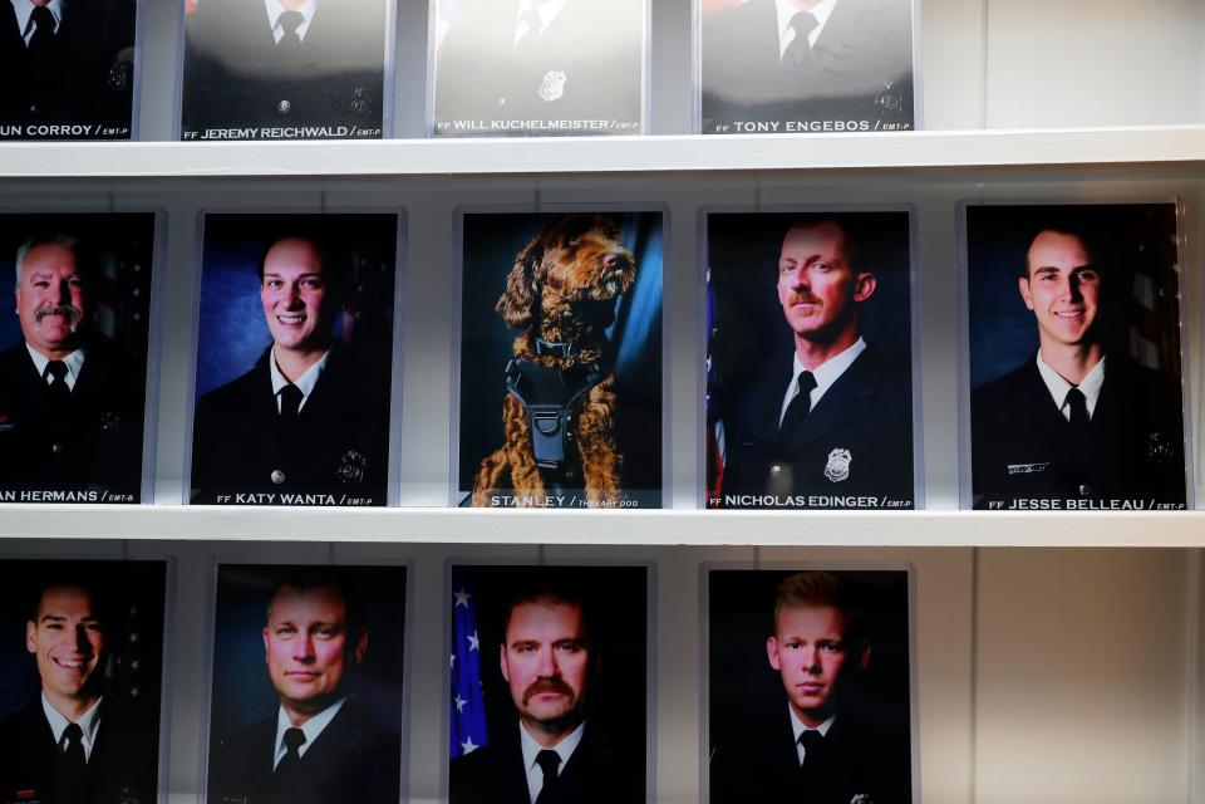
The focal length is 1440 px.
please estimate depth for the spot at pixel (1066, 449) 84.3 centimeters.
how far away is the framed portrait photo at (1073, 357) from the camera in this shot The depth is 84.7 centimeters.
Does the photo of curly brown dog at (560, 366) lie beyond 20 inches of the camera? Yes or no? yes
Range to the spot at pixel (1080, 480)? 84.0 centimeters, roughly.
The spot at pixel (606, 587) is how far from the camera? That's 87.3 centimeters.
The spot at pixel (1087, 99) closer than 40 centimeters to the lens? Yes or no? no
